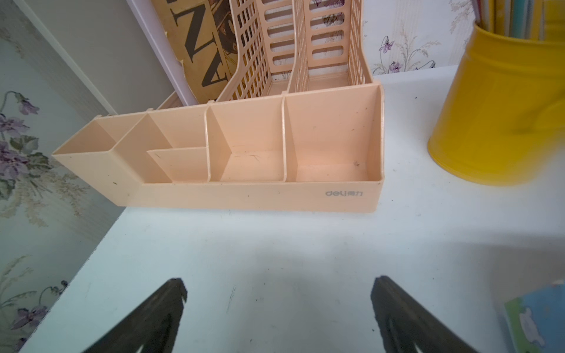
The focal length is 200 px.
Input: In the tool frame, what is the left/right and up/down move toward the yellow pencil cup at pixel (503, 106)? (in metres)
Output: right: 0.167 m / up: 0.064 m
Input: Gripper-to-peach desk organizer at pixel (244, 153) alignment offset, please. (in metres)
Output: left: 0.041 m / up: 0.001 m
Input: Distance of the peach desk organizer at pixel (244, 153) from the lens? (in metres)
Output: 0.239 m
